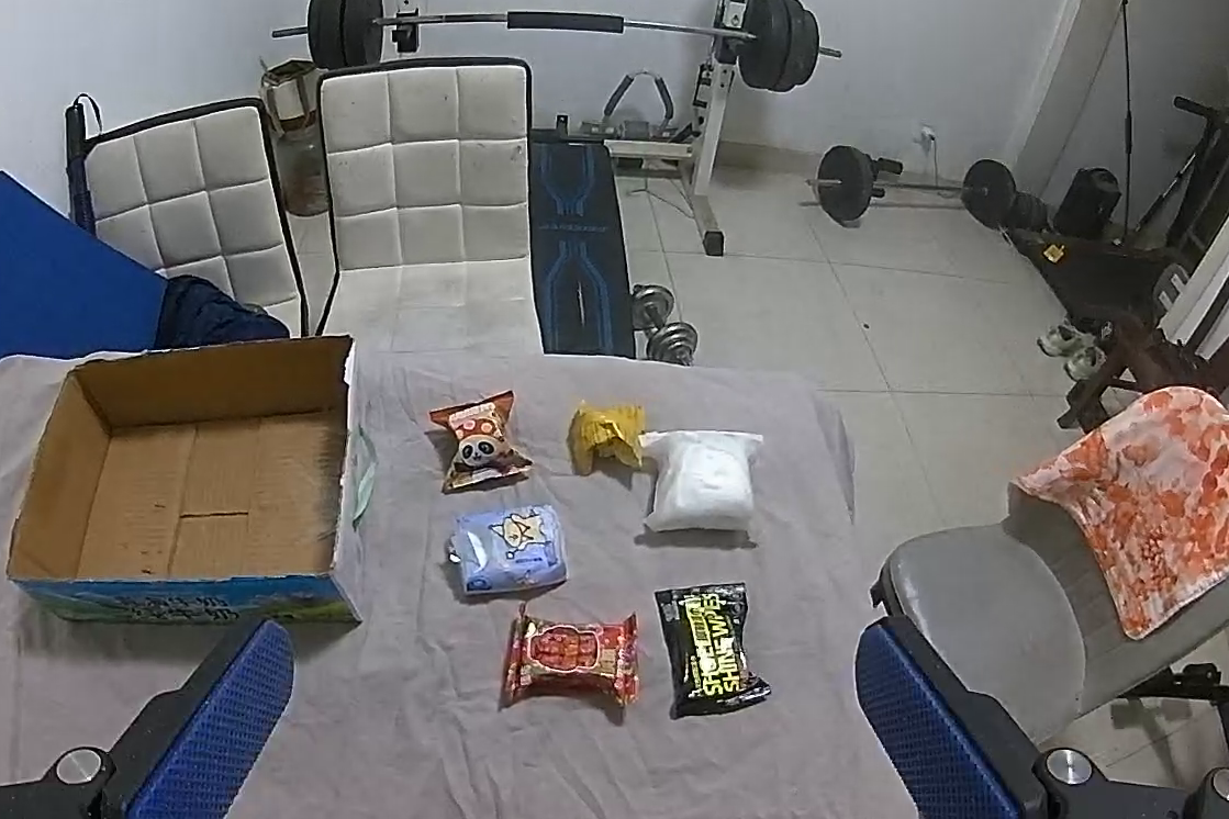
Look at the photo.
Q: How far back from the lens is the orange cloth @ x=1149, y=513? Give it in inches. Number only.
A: 31.0
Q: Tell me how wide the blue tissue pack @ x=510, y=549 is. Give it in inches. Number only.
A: 4.1
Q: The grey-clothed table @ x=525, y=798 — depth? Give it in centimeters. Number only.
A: 47.4
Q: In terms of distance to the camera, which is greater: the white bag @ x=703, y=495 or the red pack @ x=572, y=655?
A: white bag
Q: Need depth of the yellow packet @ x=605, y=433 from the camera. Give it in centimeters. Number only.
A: 66.5
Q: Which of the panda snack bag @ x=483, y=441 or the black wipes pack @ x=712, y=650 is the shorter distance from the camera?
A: black wipes pack
